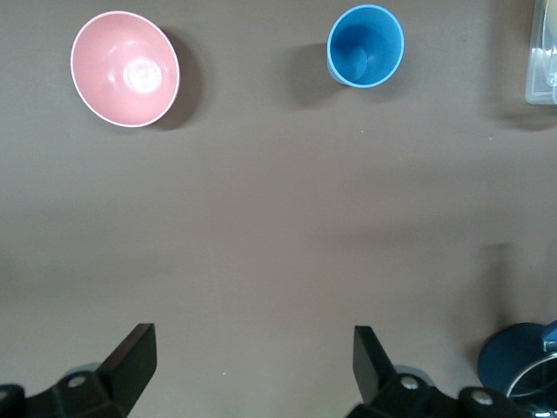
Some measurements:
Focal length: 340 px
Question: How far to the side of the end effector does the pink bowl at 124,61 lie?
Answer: 0.196 meters left

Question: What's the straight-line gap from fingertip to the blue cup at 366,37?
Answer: 0.404 meters

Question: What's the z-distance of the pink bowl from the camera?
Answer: 0.451 meters

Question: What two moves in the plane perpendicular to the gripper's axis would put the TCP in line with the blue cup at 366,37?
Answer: 0.124 meters right; 0.249 meters up

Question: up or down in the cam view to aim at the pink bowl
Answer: up

